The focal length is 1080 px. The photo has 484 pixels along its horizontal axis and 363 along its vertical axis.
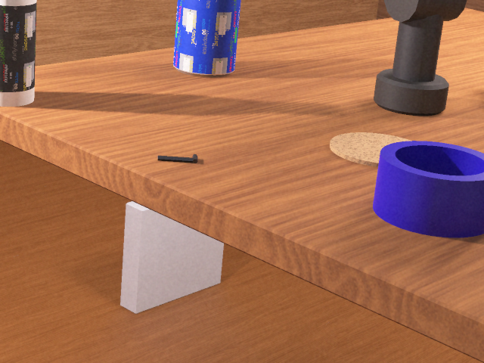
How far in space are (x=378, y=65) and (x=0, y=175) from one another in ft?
6.975

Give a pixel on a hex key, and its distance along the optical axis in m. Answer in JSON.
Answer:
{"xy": [178, 159], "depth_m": 0.964}

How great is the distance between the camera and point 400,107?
3.876 ft

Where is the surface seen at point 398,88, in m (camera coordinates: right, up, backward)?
(0.171, 0.102, -1.177)

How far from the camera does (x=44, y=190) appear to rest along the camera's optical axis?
3.225 metres

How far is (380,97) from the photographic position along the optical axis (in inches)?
47.18

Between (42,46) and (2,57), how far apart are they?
2.646 meters

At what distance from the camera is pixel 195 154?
3.204ft

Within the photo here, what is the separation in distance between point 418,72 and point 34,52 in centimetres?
41.5

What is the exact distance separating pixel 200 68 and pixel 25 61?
247 mm

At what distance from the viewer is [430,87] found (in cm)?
117.5

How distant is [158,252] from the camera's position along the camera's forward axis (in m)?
2.509

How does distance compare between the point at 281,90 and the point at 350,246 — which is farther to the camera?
the point at 281,90

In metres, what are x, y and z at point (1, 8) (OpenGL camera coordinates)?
(-0.234, 0.168, -1.045)

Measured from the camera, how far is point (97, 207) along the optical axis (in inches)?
123.30

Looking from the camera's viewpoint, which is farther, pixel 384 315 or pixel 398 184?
pixel 398 184

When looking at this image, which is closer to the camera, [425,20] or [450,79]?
[425,20]

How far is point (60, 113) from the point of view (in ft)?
3.520
